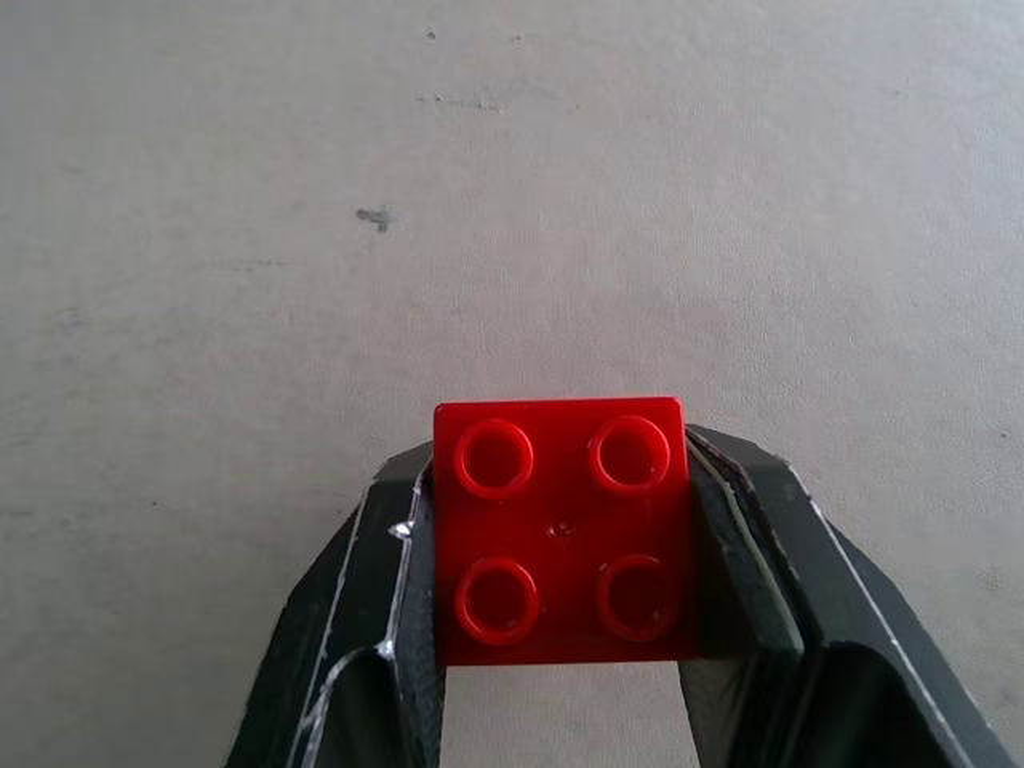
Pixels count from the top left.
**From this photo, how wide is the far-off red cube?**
Approximately 3.0cm.

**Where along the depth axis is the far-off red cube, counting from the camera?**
Approximately 7.6cm.

